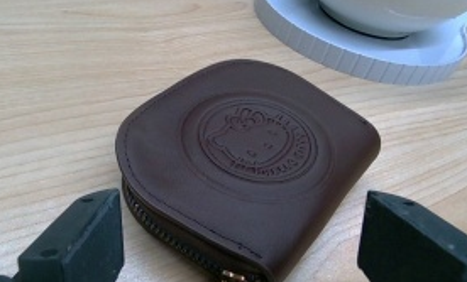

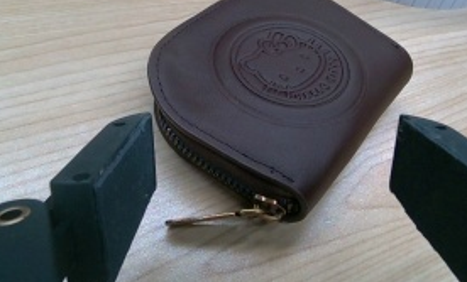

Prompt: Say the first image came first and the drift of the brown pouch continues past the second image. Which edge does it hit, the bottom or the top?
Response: the top

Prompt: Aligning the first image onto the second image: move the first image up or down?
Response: up

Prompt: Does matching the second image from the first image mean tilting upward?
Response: no

